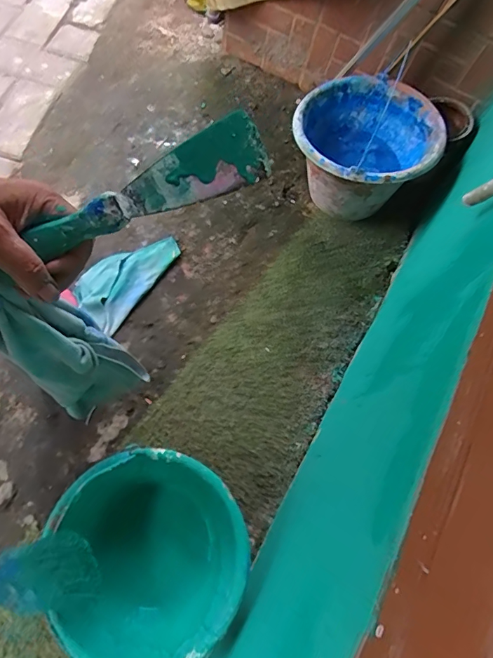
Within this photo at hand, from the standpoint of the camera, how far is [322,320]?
2.711 ft

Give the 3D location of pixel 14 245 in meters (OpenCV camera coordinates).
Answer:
(-0.147, -0.053, 0.263)

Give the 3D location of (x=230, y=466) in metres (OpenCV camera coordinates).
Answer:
(-0.028, 0.228, 0.718)

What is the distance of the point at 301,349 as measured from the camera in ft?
2.624

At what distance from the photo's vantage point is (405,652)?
266mm

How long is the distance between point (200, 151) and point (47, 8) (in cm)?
120.6

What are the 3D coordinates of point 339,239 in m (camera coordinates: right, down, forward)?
(0.191, -0.184, 0.896)

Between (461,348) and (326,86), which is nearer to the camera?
(461,348)

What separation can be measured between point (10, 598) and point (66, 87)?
41.33 inches

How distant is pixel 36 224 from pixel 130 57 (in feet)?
3.374

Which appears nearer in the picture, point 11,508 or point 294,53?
point 11,508

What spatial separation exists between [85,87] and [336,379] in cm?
89.3

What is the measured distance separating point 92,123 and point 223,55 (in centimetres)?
39.7

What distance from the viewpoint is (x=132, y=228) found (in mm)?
863

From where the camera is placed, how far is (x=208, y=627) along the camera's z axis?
51.5 cm

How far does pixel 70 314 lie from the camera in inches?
17.33

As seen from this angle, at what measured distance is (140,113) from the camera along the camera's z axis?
3.272ft

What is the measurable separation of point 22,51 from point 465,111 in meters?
1.032

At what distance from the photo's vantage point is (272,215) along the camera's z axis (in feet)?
3.014

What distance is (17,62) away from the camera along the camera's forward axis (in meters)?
1.001

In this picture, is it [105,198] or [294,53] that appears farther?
[294,53]

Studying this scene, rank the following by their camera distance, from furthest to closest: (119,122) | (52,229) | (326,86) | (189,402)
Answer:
(119,122) → (326,86) → (189,402) → (52,229)

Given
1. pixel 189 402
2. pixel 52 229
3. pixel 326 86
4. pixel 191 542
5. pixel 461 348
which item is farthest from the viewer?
pixel 326 86
